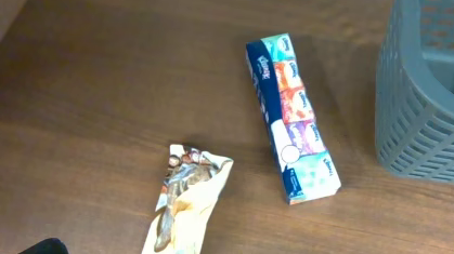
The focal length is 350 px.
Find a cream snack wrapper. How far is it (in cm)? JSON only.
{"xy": [198, 170], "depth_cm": 47.9}
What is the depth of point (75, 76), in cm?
60.6
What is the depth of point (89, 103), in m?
0.583
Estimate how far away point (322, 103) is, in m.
0.588
